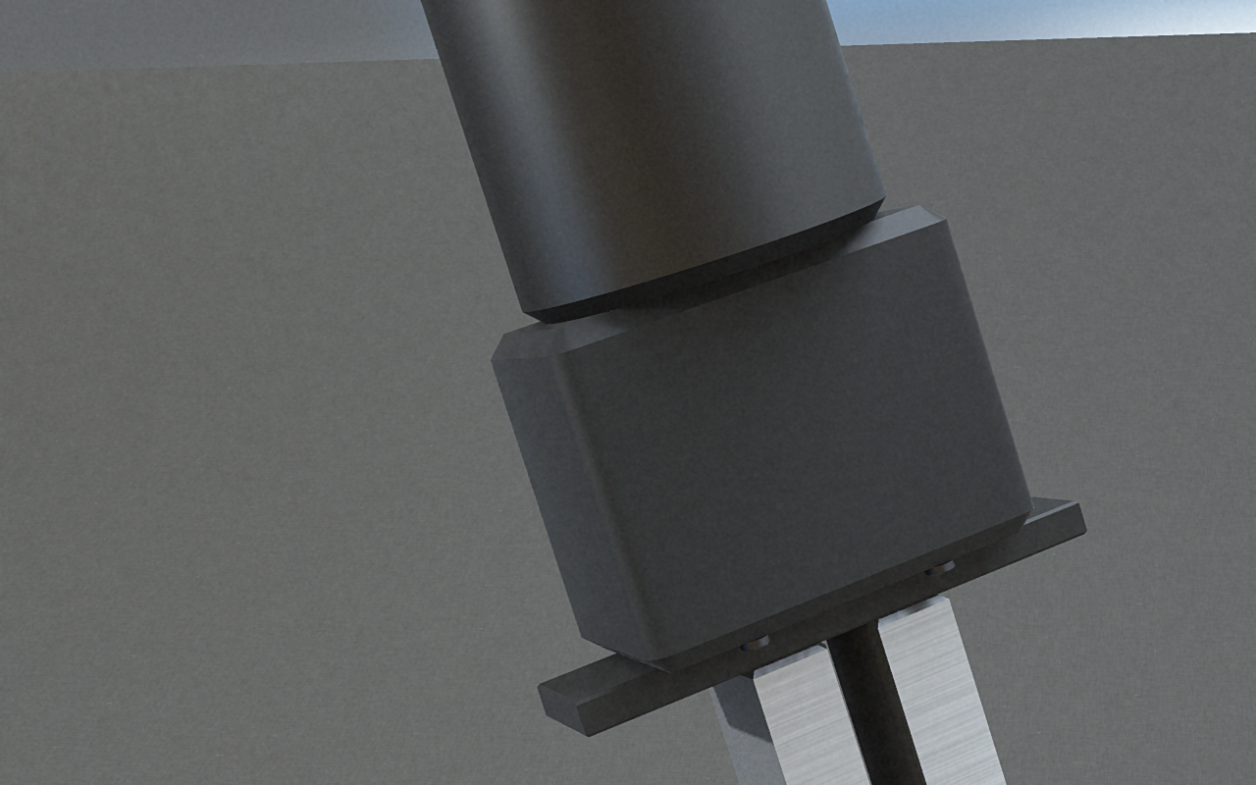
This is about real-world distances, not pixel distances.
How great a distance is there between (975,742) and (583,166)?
0.380 feet

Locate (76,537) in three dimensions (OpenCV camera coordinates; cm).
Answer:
(-72.1, 18.9, 277.8)

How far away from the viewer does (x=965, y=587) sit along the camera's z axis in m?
2.446

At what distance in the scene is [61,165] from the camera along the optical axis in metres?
4.369

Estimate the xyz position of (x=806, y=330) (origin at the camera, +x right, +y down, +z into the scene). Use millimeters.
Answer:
(28, -10, 332)

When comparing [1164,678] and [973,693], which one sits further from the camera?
[1164,678]

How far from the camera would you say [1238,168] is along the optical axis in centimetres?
368.6

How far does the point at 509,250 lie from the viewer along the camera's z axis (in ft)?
1.107

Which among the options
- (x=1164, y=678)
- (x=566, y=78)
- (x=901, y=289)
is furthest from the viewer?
(x=1164, y=678)

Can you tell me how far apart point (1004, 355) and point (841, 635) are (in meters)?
2.731

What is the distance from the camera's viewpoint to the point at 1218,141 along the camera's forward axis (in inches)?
150.69

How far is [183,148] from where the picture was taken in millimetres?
4400

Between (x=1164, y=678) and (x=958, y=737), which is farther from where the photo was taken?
(x=1164, y=678)

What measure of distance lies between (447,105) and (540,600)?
2198 millimetres

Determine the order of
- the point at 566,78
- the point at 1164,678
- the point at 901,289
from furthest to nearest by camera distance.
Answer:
the point at 1164,678 → the point at 901,289 → the point at 566,78

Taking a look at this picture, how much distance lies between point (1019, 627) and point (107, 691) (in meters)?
1.026

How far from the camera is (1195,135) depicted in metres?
3.870

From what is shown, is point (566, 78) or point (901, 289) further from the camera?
point (901, 289)

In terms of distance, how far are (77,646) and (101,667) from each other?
0.069 metres

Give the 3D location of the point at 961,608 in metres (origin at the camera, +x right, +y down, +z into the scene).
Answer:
(0.376, 0.244, 2.402)

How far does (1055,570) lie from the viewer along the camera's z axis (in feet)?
8.077

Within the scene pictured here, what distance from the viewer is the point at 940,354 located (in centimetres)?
34.0

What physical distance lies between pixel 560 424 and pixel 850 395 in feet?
0.151
